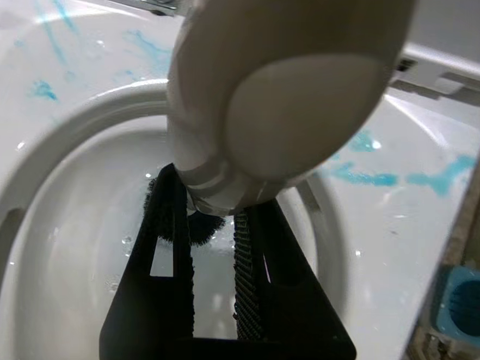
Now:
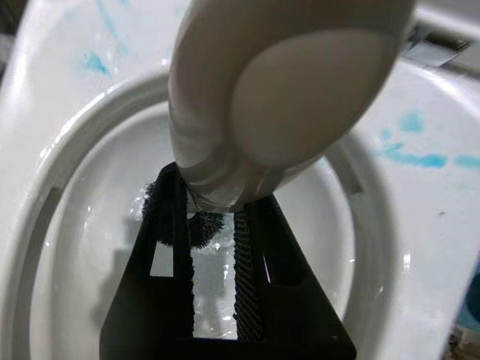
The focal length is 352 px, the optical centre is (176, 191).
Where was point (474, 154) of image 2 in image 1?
[427, 172]
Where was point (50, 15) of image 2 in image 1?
[1, 43]
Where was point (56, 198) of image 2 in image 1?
[17, 220]
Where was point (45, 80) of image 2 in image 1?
out of view
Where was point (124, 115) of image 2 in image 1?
[81, 137]
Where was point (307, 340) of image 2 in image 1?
on the gripper
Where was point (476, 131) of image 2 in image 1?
[428, 148]
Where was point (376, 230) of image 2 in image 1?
[331, 248]
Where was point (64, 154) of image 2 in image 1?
[18, 178]
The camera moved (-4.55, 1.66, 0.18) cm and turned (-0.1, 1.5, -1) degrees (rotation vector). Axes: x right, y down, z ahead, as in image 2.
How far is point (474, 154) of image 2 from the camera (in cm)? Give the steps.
Same point in image 1: (427, 172)
Lens distortion: small
With the camera's turn undone = (427, 172) rotated by (0.1, -1.5, 1) degrees = (414, 176)
Shift in x = 414 - 474 = -60 px
Pixels from centre = 414 - 176 = 238 px
Depth = (focal length · move right - pixels from centre · move ahead) / shift = (352 · (-4.55) - 238 · 0.18) / (-60) = (-1601.6 - 42.84) / (-60) = -1644.44 / (-60) = 27.4 cm
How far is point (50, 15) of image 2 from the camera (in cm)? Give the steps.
Same point in image 1: (1, 43)
Lens distortion: small
With the camera's turn undone = (1, 43) rotated by (0.1, -1.5, 1) degrees = (-8, 37)
Shift in x = -8 - 50 = -58 px
Pixels from centre = -8 - 176 = -184 px
Depth = (focal length · move right - pixels from centre · move ahead) / shift = (352 · (-4.55) - (-184) · 0.18) / (-58) = (-1601.6 - (-33.12)) / (-58) = -1568.48 / (-58) = 27.0 cm
